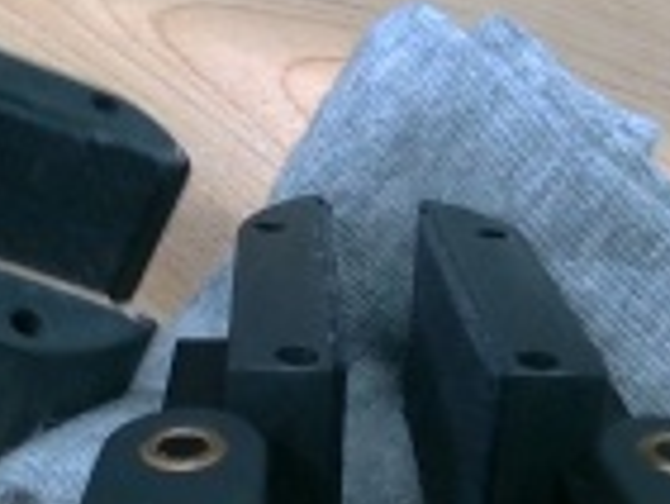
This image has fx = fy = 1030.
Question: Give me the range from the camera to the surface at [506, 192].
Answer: about 9.4 centimeters

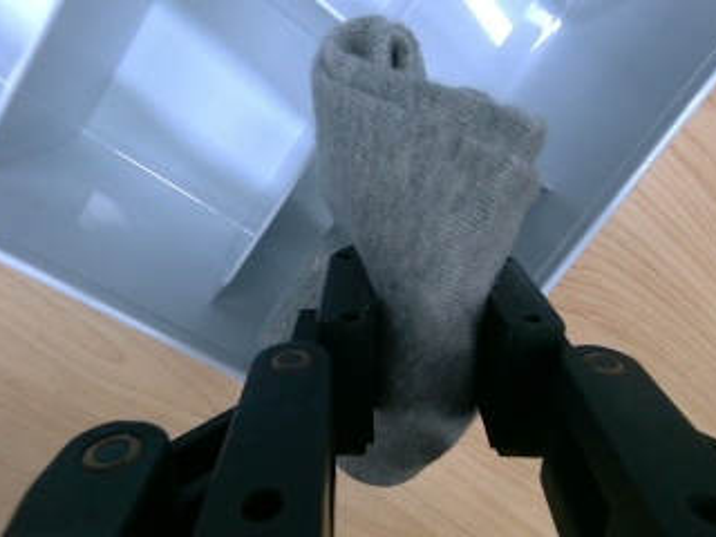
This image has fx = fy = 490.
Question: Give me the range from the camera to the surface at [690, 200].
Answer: about 20.2 centimeters

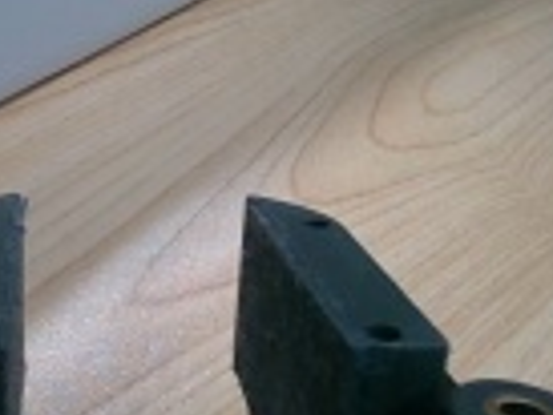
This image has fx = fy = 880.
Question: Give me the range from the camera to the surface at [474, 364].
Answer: about 17.0 centimeters

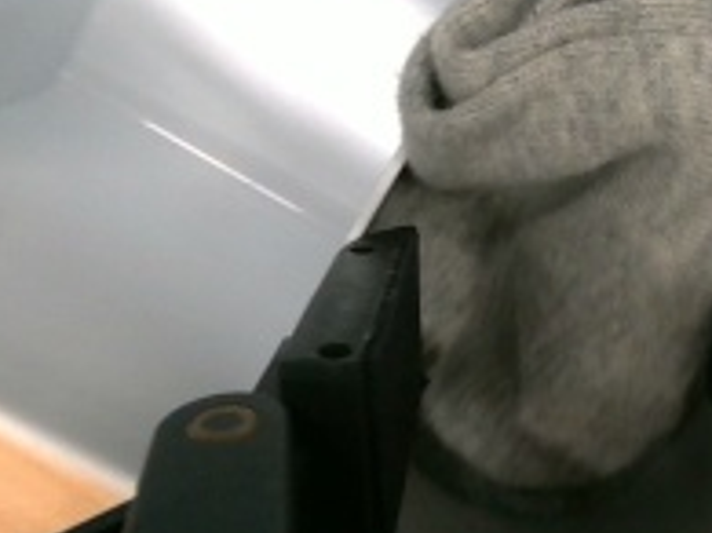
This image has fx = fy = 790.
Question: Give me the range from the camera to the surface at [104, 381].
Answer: about 9.7 centimeters

